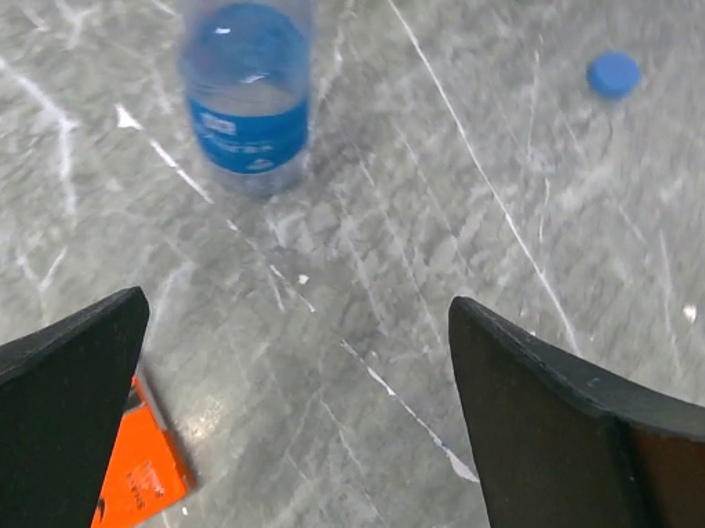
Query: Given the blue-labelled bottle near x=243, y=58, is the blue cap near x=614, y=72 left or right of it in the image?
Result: right
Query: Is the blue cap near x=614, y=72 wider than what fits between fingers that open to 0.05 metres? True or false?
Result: false
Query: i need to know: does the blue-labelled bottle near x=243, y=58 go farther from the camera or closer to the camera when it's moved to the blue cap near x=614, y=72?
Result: farther
